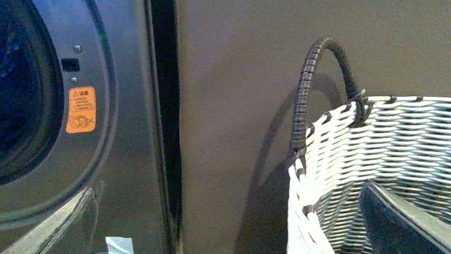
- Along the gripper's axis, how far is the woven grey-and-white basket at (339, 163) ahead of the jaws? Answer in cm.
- 22.9 cm
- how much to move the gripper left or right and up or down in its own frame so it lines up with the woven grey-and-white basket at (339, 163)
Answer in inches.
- 6.5 in to the right, 6.6 in down
